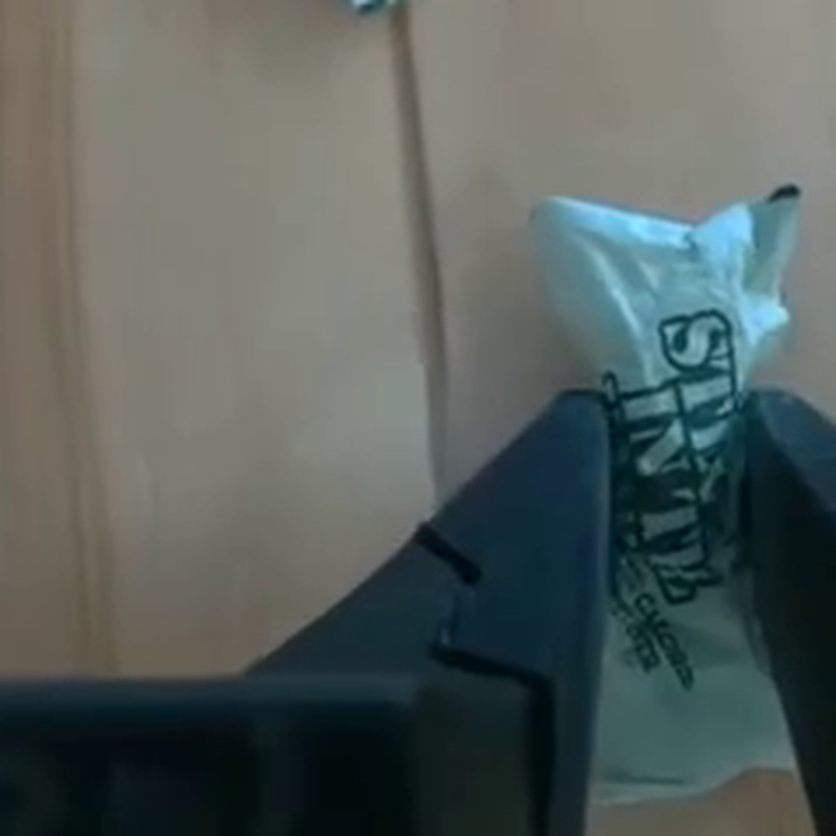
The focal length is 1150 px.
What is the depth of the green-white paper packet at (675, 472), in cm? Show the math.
True size ~ 5.1 cm
Edge pixels: (664, 220), (689, 793)
Apparent size = sqrt((689 - 664)**2 + (793 - 220)**2) = 574 px
Depth = focal length * true size / apparent size = 1150 * 5.1 / 574 = 10.2 cm
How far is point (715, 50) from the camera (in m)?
0.116
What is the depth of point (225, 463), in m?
0.111
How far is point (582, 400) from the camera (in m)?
0.104
